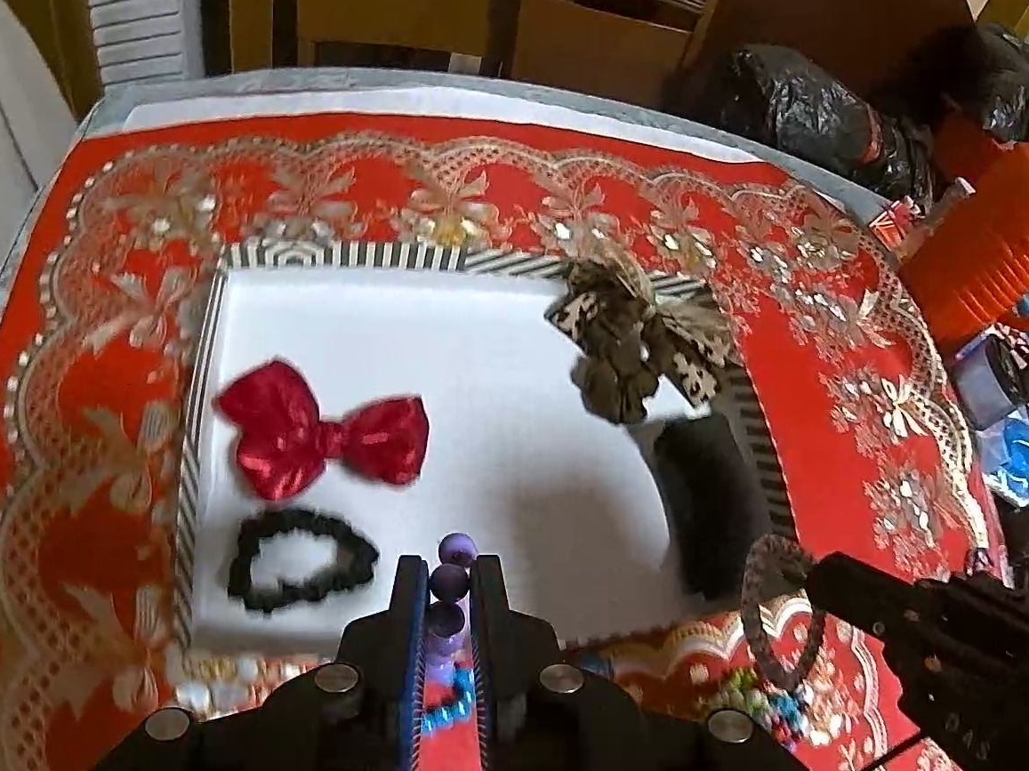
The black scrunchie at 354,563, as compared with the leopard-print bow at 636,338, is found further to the left in the image.
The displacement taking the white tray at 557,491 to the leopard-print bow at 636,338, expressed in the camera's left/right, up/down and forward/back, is 6.1 cm right, 9.4 cm up and 3.7 cm forward.
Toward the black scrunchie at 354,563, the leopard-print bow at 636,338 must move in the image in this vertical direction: down.
